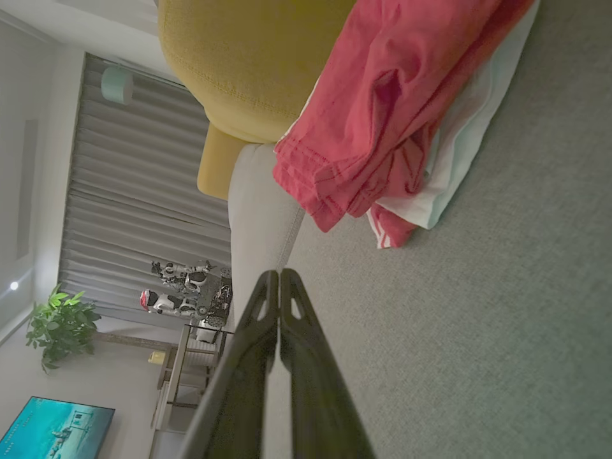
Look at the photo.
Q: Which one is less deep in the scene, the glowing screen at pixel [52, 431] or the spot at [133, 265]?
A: the glowing screen at pixel [52, 431]
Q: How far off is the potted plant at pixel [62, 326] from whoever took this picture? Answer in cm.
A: 292.8 centimeters
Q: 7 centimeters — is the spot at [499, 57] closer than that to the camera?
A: no
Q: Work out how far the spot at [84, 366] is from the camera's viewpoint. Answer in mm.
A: 2887 millimeters
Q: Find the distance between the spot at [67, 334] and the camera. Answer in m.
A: 2.951 meters
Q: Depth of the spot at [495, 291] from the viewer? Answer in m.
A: 0.154 meters
